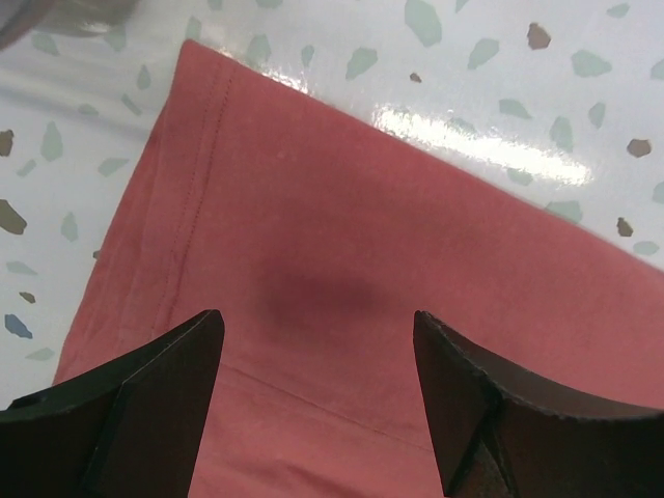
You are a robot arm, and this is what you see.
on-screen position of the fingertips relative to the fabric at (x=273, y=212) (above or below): Below.
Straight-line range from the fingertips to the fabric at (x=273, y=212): 2.3 inches.
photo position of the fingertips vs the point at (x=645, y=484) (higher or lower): Higher.
